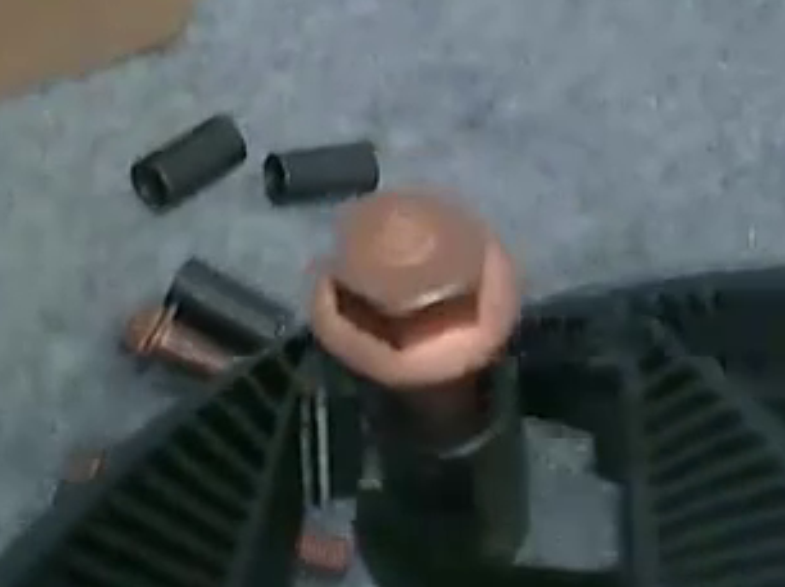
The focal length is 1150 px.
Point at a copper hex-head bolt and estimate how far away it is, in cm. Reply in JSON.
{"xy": [419, 285], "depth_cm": 10.8}
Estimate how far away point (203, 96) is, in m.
0.395
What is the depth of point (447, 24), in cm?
47.0
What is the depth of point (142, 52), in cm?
39.8
